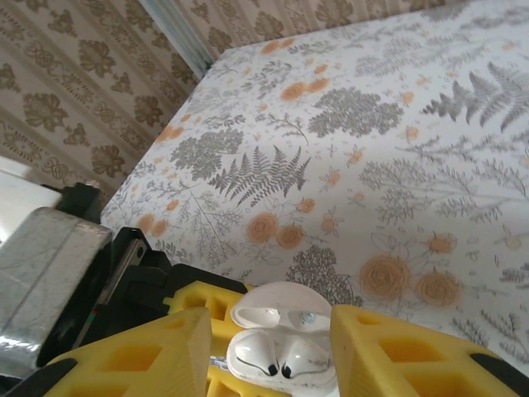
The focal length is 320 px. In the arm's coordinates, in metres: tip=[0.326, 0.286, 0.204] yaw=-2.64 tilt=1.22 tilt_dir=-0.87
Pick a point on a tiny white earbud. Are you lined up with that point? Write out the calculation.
Tiny white earbud: pixel (303, 357)
Going straight down, the gripper lands at: (330, 361)
Gap right in the image: about -0.010 m
Gap up in the image: about 0.002 m
Image right, in the arm's axes = (cos(yaw), sin(yaw)) = (cos(-2.64), sin(-2.64)) = (-0.877, -0.481)
Image up, in the arm's axes = (-sin(yaw), cos(yaw)) = (0.481, -0.877)
Move = gap right * image right + gap up * image up = -0.010 * (-0.877, -0.481) + 0.002 * (0.481, -0.877) = (0.010, 0.003) m
New position = tip + move = (0.326, 0.286) + (0.010, 0.003) = (0.336, 0.289) m
Distance to move = sqrt(0.010^2 + 0.003^2) = 0.010 m
Lined up (within 0.02 m)? 0.010 < 0.02, so yes
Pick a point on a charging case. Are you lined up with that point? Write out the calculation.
Charging case: pixel (287, 313)
Going straight down, the gripper lands at: (330, 361)
Gap right in the image: about -0.014 m
Gap up in the image: about 0.019 m
Image right, in the arm's axes = (cos(yaw), sin(yaw)) = (cos(-2.64), sin(-2.64)) = (-0.877, -0.481)
Image up, in the arm's axes = (-sin(yaw), cos(yaw)) = (0.481, -0.877)
Move = gap right * image right + gap up * image up = -0.014 * (-0.877, -0.481) + 0.019 * (0.481, -0.877) = (0.021, -0.010) m
New position = tip + move = (0.326, 0.286) + (0.021, -0.010) = (0.347, 0.276) m
Distance to move = sqrt(0.021^2 + (-0.010)^2) = 0.023 m
Lined up (within 0.02 m)? 0.023 >= 0.02, so no
